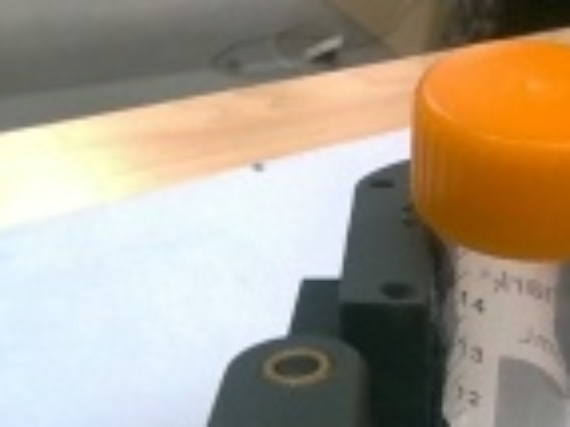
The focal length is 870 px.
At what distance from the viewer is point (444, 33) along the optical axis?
1.95 metres

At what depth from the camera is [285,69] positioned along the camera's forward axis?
1937 mm

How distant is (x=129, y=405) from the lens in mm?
299

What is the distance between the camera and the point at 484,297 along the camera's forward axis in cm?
8.5

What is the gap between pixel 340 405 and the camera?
0.221 ft

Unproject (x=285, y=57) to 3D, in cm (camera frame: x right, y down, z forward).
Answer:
(0.8, -35.2, 198.9)

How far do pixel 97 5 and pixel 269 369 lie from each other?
6.968 feet

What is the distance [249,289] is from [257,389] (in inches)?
11.04

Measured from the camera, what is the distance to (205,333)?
329 millimetres

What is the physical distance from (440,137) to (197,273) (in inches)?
10.98

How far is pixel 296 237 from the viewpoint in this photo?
379 mm

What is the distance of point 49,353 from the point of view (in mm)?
316

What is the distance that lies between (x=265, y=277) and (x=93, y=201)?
10.8 centimetres

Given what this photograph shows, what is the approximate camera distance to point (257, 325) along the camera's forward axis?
33.4cm

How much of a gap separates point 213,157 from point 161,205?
0.249 feet

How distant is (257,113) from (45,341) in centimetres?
22.1

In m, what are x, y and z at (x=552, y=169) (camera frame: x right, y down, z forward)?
(0.025, -0.004, 0.077)

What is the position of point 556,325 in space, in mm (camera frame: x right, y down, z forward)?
(28, 11, 86)
